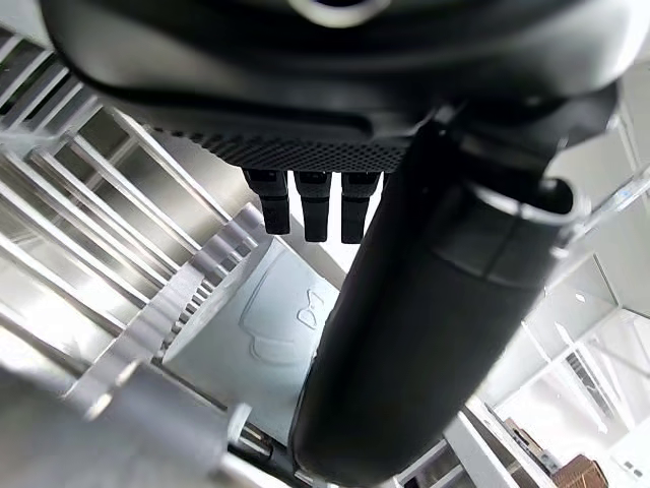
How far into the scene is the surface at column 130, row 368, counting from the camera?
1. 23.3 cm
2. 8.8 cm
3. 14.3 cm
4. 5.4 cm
3. 14.3 cm
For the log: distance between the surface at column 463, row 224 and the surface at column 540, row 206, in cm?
1.2 cm.
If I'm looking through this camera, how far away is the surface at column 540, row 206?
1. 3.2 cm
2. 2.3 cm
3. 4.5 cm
3. 4.5 cm
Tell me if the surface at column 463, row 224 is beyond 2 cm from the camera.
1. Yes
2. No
1. Yes
